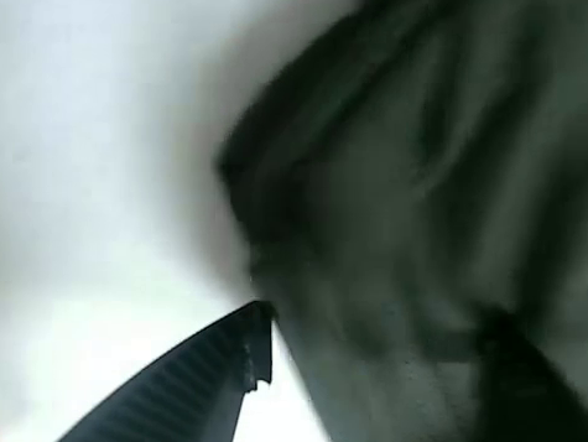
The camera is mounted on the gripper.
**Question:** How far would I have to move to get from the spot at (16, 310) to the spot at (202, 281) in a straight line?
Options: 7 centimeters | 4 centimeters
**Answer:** 4 centimeters

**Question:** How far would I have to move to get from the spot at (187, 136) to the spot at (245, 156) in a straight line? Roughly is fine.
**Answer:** 1 centimeter

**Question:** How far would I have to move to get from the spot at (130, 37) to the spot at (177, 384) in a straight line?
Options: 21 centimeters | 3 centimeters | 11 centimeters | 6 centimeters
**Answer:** 6 centimeters

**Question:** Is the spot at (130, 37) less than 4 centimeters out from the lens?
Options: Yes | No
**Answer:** No

